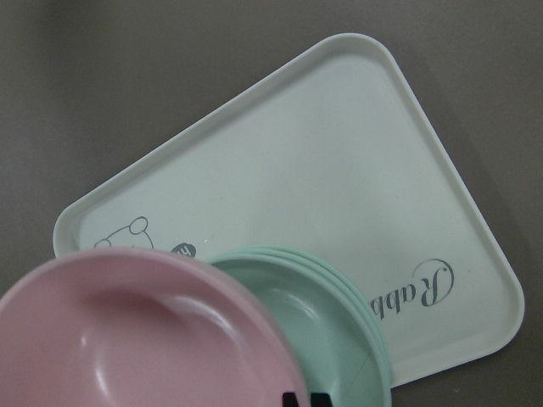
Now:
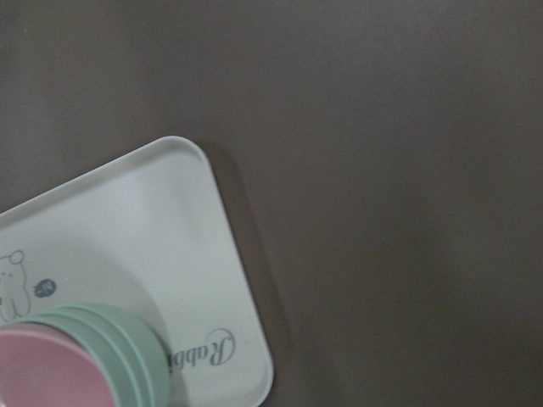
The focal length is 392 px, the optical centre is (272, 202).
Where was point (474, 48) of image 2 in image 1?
out of view
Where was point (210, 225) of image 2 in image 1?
[399, 136]
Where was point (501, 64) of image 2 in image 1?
out of view
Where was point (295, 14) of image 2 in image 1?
out of view
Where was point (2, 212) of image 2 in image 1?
[113, 177]
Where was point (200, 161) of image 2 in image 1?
[376, 61]
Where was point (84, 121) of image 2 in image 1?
[209, 47]
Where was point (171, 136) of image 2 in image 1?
[338, 35]
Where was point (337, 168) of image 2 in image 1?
out of view
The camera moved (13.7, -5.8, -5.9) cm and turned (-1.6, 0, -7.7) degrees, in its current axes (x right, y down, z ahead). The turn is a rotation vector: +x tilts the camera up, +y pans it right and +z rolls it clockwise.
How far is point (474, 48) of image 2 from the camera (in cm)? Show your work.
Match in image 1: out of view, so can't triangulate
Depth by eye ≈ 25.2 cm
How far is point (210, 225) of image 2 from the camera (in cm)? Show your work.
Match in image 1: (399, 136)
Lens distortion: small
With the camera's turn undone = (399, 136) rotated by (1.6, 0, 7.7) degrees = (408, 142)
Disparity in x = 408 − 210 = 198 px
Pixels from centre = 408 − 272 = 136 px
Depth = (focal length × move right − pixels from centre × move ahead) / disparity = (392 × 13.7 − 136 × (-5.9)) / 198 = (5370.4 − (-802.4)) / 198 = 6172.8 / 198 = 31.2 cm
